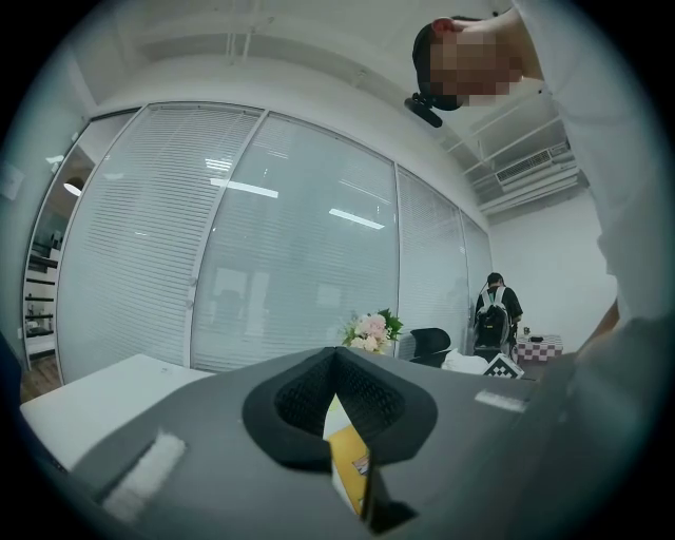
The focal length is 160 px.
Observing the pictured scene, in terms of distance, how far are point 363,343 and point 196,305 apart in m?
0.66

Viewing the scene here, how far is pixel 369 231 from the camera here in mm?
929

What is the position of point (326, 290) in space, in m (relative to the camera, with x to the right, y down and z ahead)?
(-0.056, 0.103, 0.763)

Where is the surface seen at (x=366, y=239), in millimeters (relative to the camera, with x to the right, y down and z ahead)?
(166, -171, 910)

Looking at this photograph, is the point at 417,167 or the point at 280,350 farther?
the point at 417,167

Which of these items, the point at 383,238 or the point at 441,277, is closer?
the point at 383,238

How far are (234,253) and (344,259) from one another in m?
0.52

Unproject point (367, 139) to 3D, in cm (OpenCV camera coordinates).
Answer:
(24.3, -106.4, 108.2)

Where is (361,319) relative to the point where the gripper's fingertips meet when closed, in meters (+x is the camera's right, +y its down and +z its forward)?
(0.069, 0.112, 0.402)

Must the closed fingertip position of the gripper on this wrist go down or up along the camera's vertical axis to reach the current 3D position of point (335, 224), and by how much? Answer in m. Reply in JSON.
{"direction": "up", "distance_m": 0.298}

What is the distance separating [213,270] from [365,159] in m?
1.18

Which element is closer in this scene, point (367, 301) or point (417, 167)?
point (367, 301)

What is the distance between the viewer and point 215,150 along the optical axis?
61.0 cm

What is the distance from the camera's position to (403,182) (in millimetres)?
1164

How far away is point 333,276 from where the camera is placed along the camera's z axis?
78.9 cm

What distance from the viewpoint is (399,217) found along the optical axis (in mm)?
1060

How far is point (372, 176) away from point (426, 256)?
0.72 metres

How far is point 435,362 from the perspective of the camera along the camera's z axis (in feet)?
2.41

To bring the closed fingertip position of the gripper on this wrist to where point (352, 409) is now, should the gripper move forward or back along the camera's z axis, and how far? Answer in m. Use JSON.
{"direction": "back", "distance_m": 0.030}

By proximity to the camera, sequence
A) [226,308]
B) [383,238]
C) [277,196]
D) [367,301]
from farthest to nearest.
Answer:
[383,238] → [367,301] → [277,196] → [226,308]

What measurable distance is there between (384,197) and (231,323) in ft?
3.77

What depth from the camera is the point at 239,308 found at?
0.60 metres

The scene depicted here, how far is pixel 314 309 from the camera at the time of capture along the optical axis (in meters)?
0.73

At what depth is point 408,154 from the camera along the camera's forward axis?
1.30 m

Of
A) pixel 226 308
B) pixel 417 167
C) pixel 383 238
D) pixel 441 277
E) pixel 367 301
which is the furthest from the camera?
pixel 417 167

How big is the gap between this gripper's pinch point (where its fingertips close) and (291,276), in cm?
63.5

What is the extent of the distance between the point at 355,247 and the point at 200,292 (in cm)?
77.6
